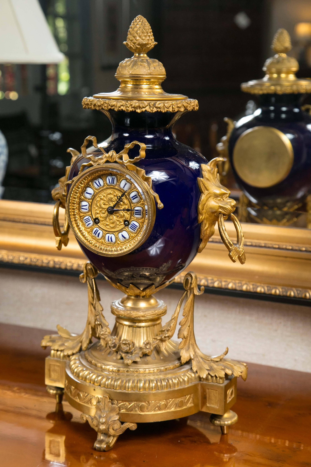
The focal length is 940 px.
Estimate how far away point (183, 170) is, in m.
1.02
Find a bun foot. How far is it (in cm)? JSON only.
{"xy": [224, 420], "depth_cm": 109.4}
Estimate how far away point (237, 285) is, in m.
1.31
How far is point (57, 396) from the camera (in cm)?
115.9
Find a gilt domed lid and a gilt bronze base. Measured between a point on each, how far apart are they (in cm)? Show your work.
Gilt domed lid: pixel (140, 79), depth ≈ 103.3 cm
Gilt bronze base: pixel (139, 367), depth ≈ 106.8 cm
Offset in the image plane ≈ 32.0 cm
Depth offset = 106.8 − 103.3 = 3.5 cm
Total distance = √(offset in the image plane² + depth offset²) = √(32.0² + 3.5²) = 32.2 cm
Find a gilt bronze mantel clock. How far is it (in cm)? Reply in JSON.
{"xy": [139, 258], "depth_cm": 102.5}
